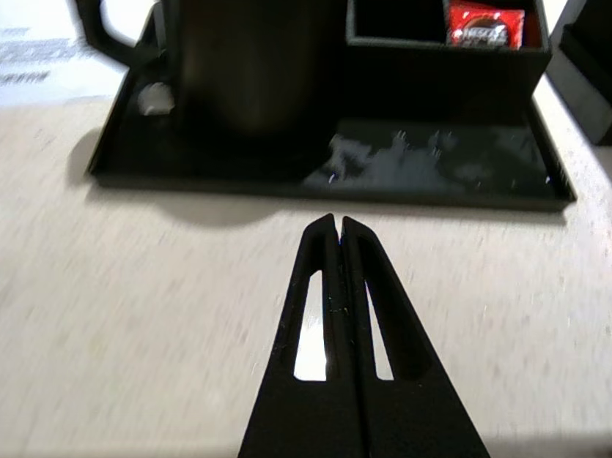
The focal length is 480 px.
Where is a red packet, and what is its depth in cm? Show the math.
Pixel: (487, 27)
Opposite edges: (450, 22), (522, 28)
Apparent size = √((522 − 450)² + (28 − 22)²) = 72 px
Physical size ≈ 6.2 cm
Distance from the camera = focal length × physical size ÷ apparent size = 480 × 6.2 ÷ 72 = 41.3 cm
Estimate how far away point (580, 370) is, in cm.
29.4
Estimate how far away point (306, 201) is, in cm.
35.8
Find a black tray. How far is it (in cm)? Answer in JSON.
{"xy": [481, 162], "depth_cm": 38.1}
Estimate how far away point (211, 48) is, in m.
0.323
